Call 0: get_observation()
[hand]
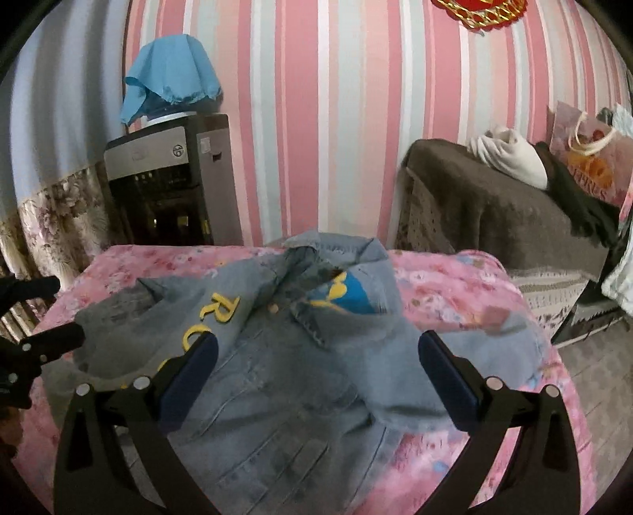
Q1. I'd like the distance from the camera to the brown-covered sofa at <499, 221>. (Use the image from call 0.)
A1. 16.1 inches

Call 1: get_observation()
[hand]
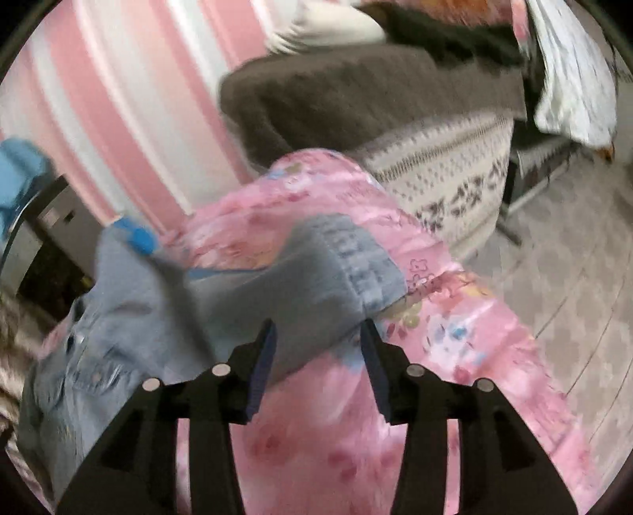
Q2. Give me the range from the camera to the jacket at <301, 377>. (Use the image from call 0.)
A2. 9.5 inches

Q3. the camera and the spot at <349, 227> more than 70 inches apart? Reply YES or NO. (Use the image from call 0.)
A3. NO

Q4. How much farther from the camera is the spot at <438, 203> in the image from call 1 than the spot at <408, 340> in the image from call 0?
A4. 13.3 inches

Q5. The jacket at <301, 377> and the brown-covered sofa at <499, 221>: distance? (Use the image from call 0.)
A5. 19.1 inches

